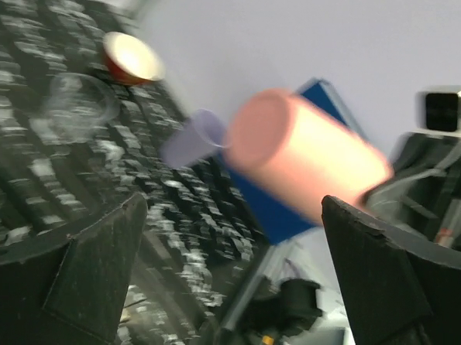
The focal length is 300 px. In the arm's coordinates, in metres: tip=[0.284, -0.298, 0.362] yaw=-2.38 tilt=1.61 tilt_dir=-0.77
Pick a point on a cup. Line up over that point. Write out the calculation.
Cup: at (201, 138)
Where the gripper would land: (10, 334)
Gap right in the picture: about 0.129 m
Gap up in the picture: about 0.326 m
Picture right, in the arm's axes = (cos(yaw), sin(yaw)) = (cos(-2.38), sin(-2.38)) = (-0.724, -0.690)
Picture up, in the arm's axes = (-sin(yaw), cos(yaw)) = (0.690, -0.724)
Move = gap right * picture right + gap up * picture up = 0.129 * (-0.724, -0.690) + 0.326 * (0.690, -0.724) = (0.132, -0.325) m
Goal = tip + move = (0.284, -0.298) + (0.132, -0.325) = (0.416, -0.623) m
Length of the move = sqrt(0.132^2 + (-0.325)^2) = 0.351 m
Lined up already (within 0.02 m)? 0.351 >= 0.02, so no
